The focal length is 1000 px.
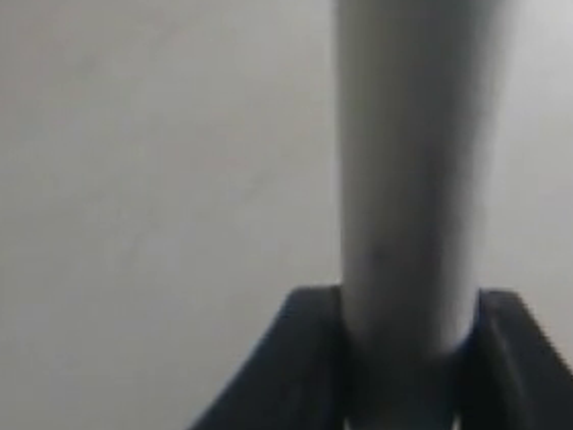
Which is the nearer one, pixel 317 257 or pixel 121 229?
pixel 121 229

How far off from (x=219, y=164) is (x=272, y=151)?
1.8cm

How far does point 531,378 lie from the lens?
0.308 ft

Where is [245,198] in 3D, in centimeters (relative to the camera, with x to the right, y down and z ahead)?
(-1.3, -0.5, 32.2)

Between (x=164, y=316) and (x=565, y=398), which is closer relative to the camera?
(x=565, y=398)

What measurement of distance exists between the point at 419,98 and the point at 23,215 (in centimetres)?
23.6

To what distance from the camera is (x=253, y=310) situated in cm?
32.4

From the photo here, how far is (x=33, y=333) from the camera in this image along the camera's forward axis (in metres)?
0.298

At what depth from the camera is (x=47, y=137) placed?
29.8 cm

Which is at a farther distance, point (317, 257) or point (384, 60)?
point (317, 257)

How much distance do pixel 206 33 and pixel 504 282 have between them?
140 millimetres

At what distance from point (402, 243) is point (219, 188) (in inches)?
9.07

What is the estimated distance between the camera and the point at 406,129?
7.9 centimetres

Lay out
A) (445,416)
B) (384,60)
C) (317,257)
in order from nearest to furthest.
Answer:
1. (384,60)
2. (445,416)
3. (317,257)

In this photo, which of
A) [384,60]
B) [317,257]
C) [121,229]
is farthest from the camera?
[317,257]

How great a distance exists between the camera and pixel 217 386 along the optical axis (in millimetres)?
320

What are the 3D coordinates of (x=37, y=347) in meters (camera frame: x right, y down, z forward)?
(-0.069, 0.036, 0.299)

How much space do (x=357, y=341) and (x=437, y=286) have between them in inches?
0.54

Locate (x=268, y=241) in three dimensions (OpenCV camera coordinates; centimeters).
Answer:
(-0.6, 0.8, 32.5)

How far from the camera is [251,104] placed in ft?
1.054

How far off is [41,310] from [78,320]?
0.011m

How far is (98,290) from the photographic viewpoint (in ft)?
1.001

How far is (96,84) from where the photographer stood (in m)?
0.303
